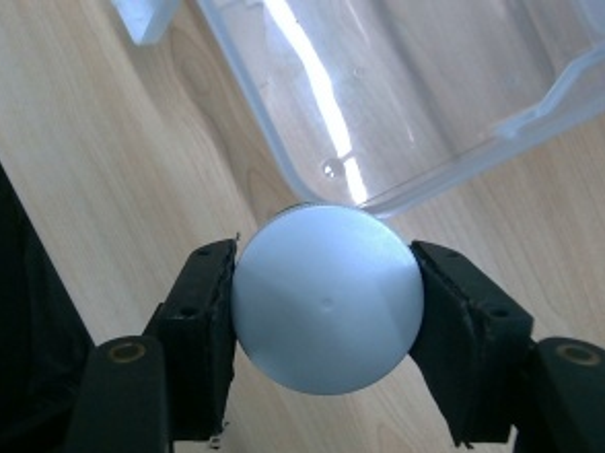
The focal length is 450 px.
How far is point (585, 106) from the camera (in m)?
0.271
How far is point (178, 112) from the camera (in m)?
0.270
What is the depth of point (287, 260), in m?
0.086
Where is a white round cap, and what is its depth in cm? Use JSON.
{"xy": [328, 285], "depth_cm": 8.5}
